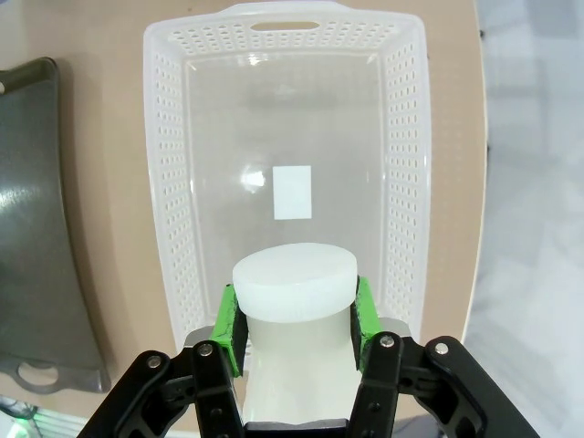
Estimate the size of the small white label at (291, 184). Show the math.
Physical size: about 4.9 cm
Edge pixels: (291, 166), (292, 218)
Size in the image = sqrt((292 - 291)^2 + (218 - 166)^2) = 52 px
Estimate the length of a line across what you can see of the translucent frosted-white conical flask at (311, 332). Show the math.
Physical size: about 4.0 cm
Edge pixels: (250, 337), (349, 329)
Size in the image = sqrt((349 - 250)^2 + (337 - 329)^2) = 99 px
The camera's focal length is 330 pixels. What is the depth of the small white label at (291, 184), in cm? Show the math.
Depth = focal length * physical size / size in the image = 330 * 4.9 / 52 = 31.1 cm
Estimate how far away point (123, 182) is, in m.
0.299
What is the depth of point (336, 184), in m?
0.315
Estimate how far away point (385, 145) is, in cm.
30.9
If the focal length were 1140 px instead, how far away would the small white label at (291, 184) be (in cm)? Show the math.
Depth = focal length * physical size / size in the image = 1140 * 4.9 / 52 = 107.4 cm
